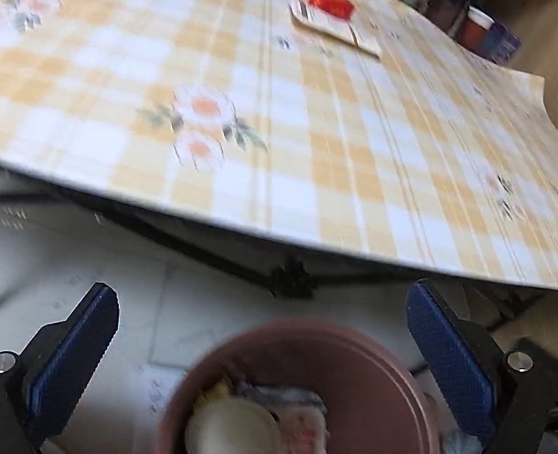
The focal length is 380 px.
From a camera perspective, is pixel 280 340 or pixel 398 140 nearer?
pixel 398 140

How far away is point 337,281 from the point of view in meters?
0.40

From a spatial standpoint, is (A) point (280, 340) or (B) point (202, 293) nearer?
(A) point (280, 340)

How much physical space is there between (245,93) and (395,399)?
0.32 metres

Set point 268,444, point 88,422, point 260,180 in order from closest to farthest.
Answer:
point 260,180 → point 268,444 → point 88,422

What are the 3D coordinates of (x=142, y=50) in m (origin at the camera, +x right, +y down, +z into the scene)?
(-0.093, -0.118, 0.223)

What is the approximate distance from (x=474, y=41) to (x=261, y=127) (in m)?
0.73

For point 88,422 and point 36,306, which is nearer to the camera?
point 88,422

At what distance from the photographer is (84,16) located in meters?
0.22

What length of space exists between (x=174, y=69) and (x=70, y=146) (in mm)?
97

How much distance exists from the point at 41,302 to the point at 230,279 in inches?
14.11

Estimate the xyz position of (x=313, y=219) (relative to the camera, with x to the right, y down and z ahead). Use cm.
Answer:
(1.8, -0.3, 19.4)

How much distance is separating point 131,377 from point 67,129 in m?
0.49

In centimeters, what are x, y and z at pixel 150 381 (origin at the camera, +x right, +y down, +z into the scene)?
(-18.3, 23.1, 49.5)

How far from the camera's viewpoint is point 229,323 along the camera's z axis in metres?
0.67

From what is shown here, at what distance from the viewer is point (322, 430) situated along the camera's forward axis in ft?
1.14

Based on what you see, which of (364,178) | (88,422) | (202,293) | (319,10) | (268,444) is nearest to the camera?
(364,178)

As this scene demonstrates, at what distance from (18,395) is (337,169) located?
203 mm

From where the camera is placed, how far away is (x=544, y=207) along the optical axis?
0.34 metres

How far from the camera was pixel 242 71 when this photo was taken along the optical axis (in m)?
0.25

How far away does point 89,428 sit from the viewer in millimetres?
461

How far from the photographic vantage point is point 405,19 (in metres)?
0.57

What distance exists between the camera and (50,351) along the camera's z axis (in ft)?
0.24
